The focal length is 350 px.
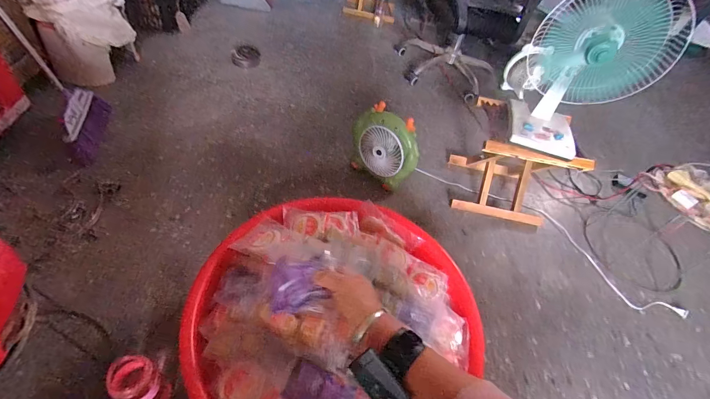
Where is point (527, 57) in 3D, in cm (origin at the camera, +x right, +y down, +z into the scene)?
(85.0, -70.3, 174.3)

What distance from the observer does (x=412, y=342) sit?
0.41 m

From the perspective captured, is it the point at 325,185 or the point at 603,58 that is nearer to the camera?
the point at 603,58

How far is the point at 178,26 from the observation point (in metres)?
1.69

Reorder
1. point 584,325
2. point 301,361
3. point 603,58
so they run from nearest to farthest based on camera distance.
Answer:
1. point 301,361
2. point 603,58
3. point 584,325

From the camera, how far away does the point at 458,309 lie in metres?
0.81

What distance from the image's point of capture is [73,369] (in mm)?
758

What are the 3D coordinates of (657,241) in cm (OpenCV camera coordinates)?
(101.3, 14.0, 118.1)

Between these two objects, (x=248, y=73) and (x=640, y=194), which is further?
(x=248, y=73)

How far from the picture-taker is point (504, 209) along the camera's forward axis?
1.22 m

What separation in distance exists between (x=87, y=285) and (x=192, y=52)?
3.890 feet

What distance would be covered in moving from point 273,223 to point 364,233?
22.2 cm

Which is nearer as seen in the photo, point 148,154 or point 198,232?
point 198,232

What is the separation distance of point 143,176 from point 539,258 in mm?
1279

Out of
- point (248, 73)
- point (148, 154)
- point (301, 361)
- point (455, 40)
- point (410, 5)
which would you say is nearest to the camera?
point (301, 361)

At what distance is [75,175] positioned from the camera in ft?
3.53

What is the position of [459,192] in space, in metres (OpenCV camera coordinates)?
(0.375, -0.024, 1.272)

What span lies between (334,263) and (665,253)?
4.033ft

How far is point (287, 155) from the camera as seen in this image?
50.61 inches

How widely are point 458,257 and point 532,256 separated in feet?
0.84

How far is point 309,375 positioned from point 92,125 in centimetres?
112.9

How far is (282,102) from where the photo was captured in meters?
1.50

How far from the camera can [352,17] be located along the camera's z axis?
2248 millimetres
